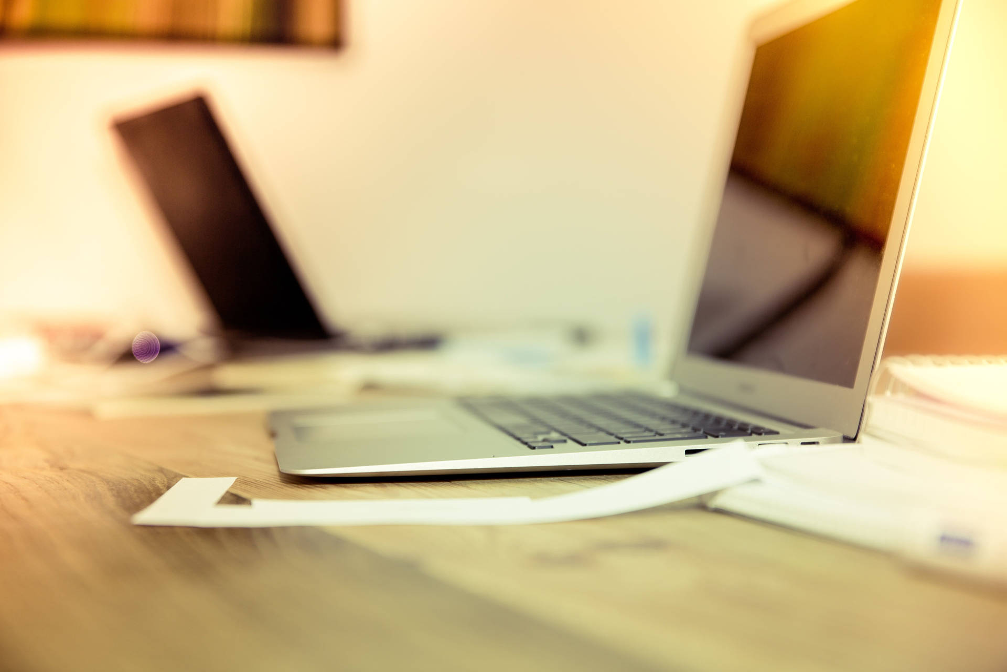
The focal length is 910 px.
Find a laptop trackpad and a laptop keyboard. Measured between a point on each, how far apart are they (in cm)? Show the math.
Laptop trackpad: pixel (373, 425), depth: about 41.3 cm
Laptop keyboard: pixel (604, 419), depth: about 38.8 cm
Offset across the image: about 10.2 cm
Depth offset = 41.3 - 38.8 = 2.5 cm
Distance = sqrt(offset across the image^2 + depth offset^2) = sqrt(10.2^2 + 2.5^2) = 10.5 cm
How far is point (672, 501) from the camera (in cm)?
30.3
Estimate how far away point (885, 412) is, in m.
0.34
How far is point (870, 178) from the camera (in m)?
0.38
